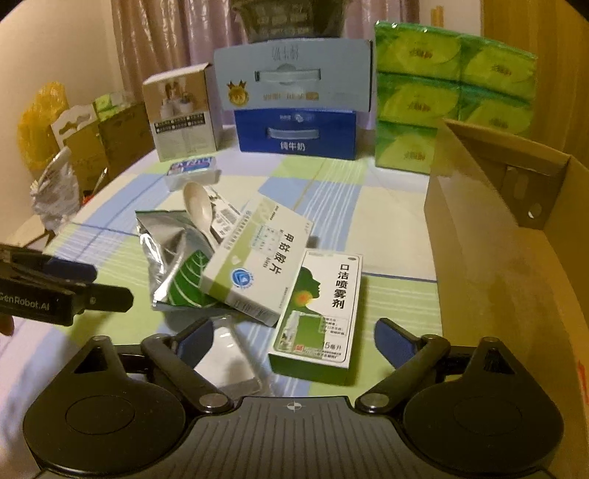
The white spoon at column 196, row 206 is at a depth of 30.1 centimeters.
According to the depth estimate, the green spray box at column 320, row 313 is 20.2 centimeters from the camera.
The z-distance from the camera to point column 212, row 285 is 21.6 centimeters.
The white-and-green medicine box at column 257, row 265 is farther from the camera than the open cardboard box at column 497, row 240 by 11.2 centimeters.
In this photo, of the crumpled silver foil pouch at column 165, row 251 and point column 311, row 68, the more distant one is point column 311, row 68.
